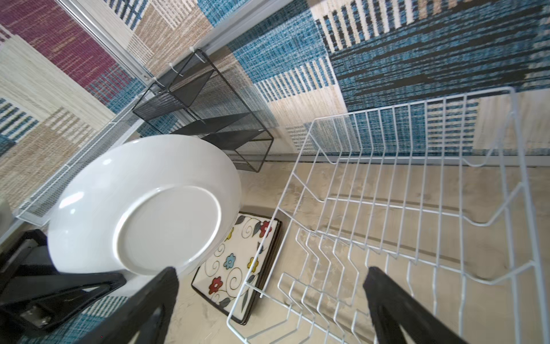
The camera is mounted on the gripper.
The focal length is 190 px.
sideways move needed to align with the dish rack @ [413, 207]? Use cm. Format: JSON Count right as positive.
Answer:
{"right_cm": 27.2}
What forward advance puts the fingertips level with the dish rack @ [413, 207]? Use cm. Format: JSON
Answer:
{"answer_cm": 24.6}
